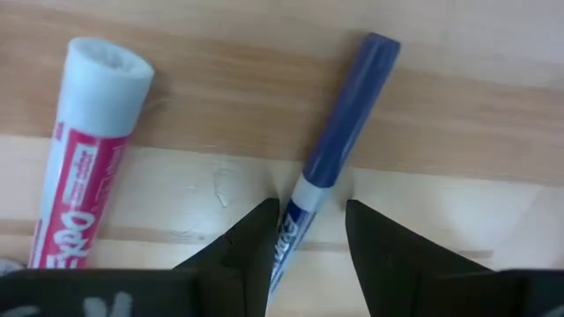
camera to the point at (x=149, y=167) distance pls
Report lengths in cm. 9.5 cm
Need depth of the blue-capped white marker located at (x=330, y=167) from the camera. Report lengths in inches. 3.5 in
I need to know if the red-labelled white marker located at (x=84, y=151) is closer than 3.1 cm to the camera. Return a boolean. false
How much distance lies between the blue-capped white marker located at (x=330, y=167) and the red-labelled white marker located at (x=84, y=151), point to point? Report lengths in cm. 6.8 cm
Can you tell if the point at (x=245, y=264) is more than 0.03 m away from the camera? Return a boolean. true
